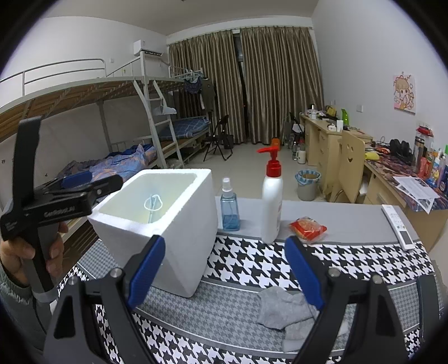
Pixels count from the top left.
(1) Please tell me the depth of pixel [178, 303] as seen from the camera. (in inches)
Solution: Pixel [178, 303] sits about 9.5 in away.
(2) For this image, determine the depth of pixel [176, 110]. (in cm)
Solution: Estimated at 369.5 cm.
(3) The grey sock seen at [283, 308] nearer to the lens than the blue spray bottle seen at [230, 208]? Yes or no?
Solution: yes
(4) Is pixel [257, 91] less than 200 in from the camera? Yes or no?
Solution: yes
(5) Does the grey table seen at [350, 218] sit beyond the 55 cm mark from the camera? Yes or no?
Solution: no
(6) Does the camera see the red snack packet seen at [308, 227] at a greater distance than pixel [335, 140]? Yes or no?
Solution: no
